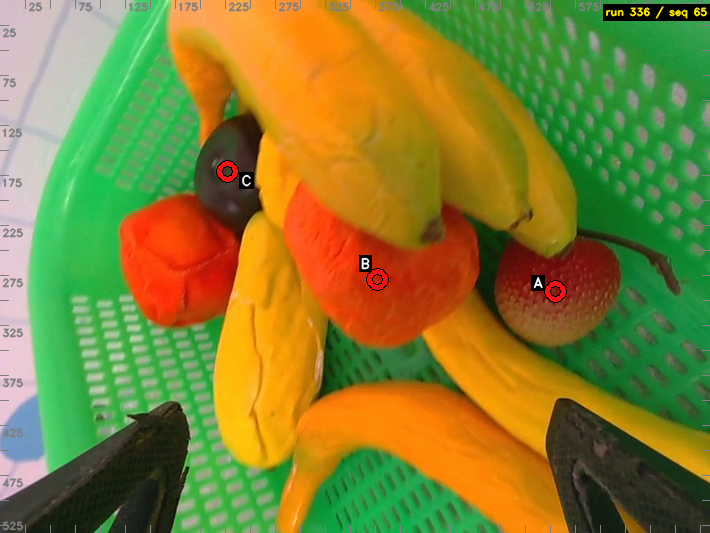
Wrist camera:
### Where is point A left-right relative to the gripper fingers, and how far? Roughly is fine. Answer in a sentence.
Relative to the jaws, the side-to-side position of point A is 6 centimeters to the right.

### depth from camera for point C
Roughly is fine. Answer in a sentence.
In this image, the depth of point C is roughly 21 centimeters.

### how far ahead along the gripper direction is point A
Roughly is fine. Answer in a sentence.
The fingertips would draw even with point A after a forward move of 5 centimeters.

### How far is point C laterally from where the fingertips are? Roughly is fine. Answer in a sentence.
Measured sideways from the fingers, the position of point C is 7 centimeters to the left.

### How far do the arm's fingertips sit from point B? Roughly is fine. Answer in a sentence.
From the end effector fingertips to point B it is 4 centimeters.

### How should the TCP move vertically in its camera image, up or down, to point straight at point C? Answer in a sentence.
For the jaws to point directly at point C, the camera frame direction is up.

